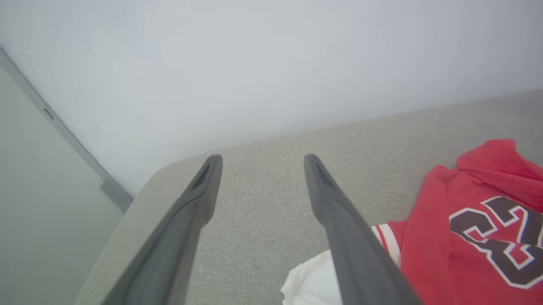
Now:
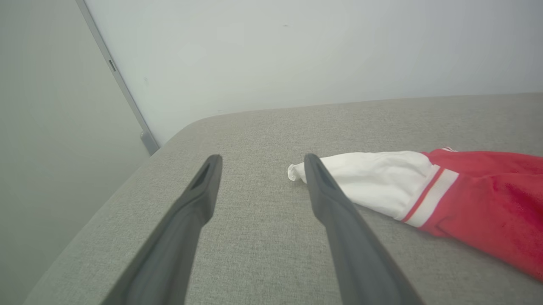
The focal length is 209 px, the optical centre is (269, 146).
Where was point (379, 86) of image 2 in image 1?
[351, 99]
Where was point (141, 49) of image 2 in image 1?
[81, 91]
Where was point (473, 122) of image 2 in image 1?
[461, 153]
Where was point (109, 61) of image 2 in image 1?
[44, 109]
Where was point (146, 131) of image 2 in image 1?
[106, 178]
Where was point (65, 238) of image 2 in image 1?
out of view
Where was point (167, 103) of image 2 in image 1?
[124, 145]
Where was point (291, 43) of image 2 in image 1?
[255, 67]
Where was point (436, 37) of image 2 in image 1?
[401, 46]
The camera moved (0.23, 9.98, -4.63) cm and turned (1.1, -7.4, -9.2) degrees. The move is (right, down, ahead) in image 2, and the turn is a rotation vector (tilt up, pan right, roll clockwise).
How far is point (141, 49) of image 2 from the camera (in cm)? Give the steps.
Same point in image 1: (81, 91)
Lens distortion: too large to triangulate
Estimated depth ≈ 67.7 cm
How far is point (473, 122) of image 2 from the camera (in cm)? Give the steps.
Same point in image 1: (461, 153)
Lens distortion: too large to triangulate
Estimated depth ≈ 30.2 cm
